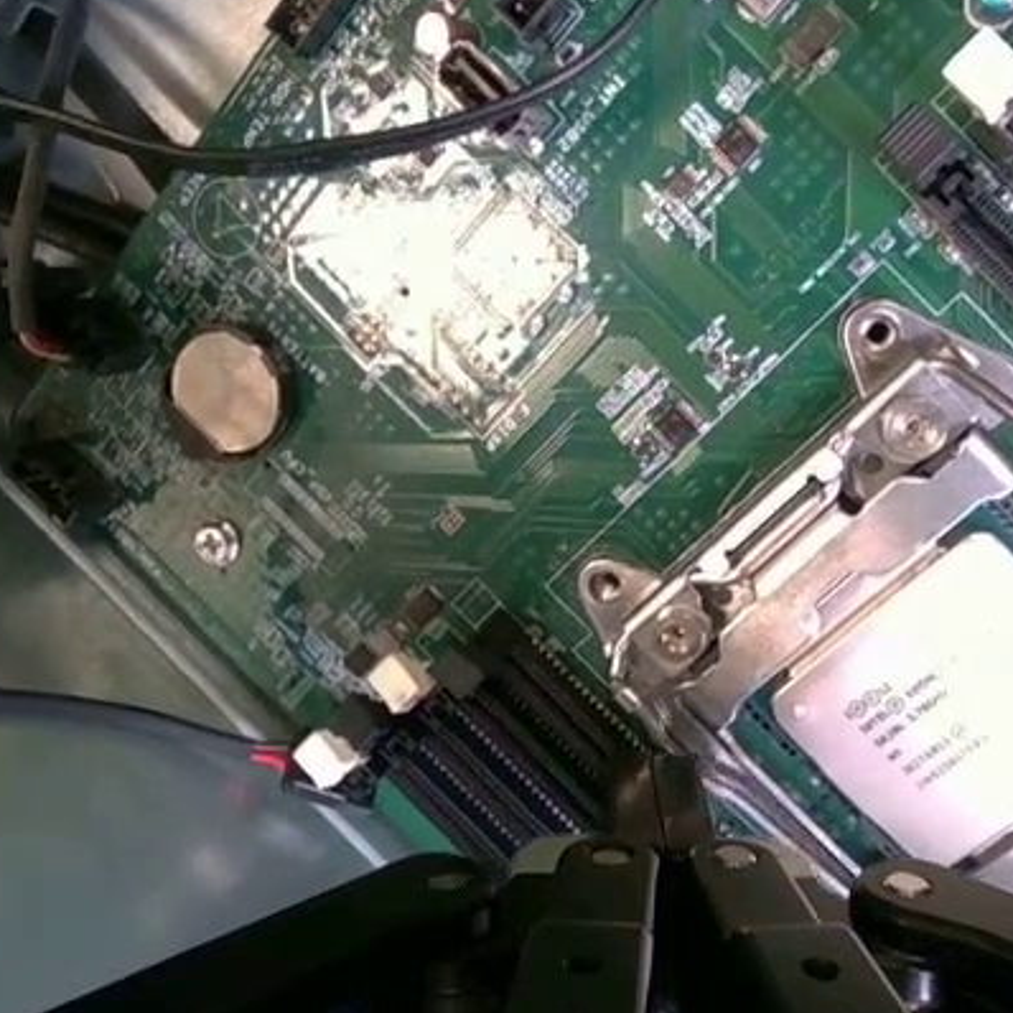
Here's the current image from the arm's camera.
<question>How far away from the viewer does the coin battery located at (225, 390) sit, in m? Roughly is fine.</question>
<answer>0.16 m.</answer>
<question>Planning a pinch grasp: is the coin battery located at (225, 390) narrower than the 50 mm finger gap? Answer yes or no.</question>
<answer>Yes.</answer>
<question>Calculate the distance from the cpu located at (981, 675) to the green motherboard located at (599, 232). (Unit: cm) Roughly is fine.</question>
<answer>8 cm.</answer>
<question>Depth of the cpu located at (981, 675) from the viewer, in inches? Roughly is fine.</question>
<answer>6 in.</answer>
